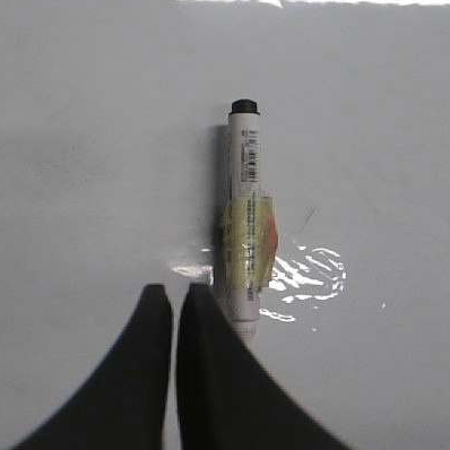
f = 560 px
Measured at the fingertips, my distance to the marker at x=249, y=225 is 0.149m.
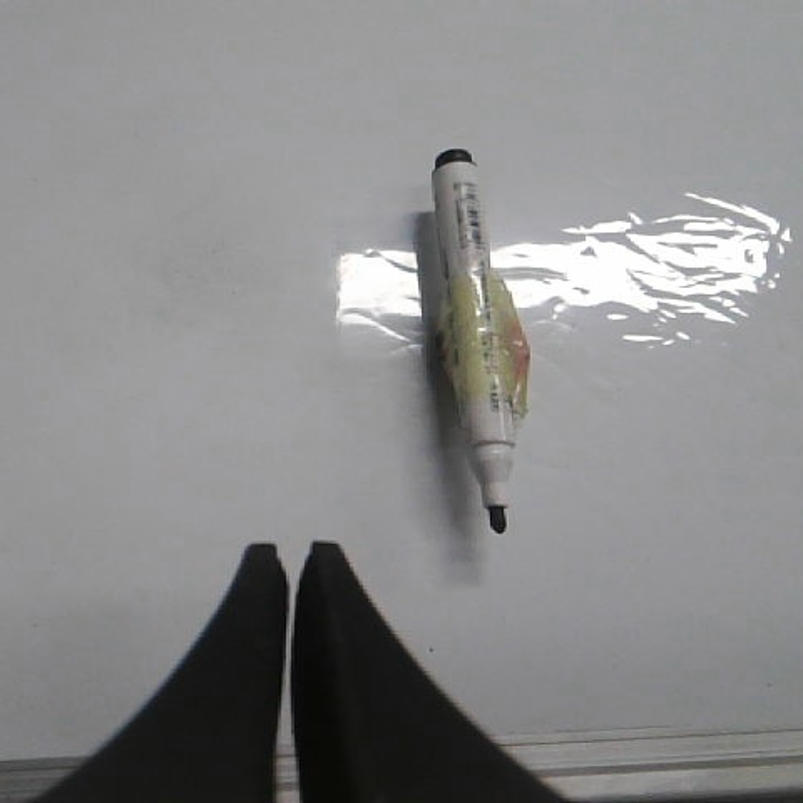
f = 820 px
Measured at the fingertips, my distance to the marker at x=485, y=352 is 0.155m.
